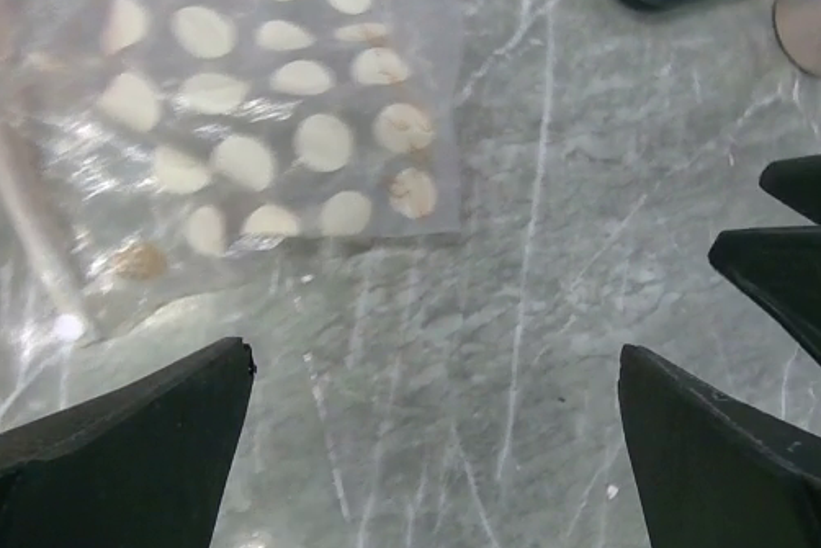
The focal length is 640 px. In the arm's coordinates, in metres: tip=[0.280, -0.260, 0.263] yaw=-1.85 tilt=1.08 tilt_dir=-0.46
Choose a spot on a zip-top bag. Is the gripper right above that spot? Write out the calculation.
Zip-top bag: pixel (249, 97)
Spot straight below the gripper: (318, 374)
Offset right in the picture ≈ -0.049 m
Offset up in the picture ≈ 0.135 m
Picture right, in the arm's axes = (cos(yaw), sin(yaw)) = (cos(-1.85), sin(-1.85)) = (-0.276, -0.961)
Picture up, in the arm's axes = (-sin(yaw), cos(yaw)) = (0.961, -0.276)
Move = offset right × picture right + offset up × picture up = -0.049 × (-0.276, -0.961) + 0.135 × (0.961, -0.276) = (0.143, 0.010) m
Target = tip + move = (0.280, -0.260) + (0.143, 0.010) = (0.423, -0.250) m
Length of the move = √(0.143² + 0.010²) = 0.143 m
Lined up (within 0.02 m)? 0.143 ≥ 0.02, so no
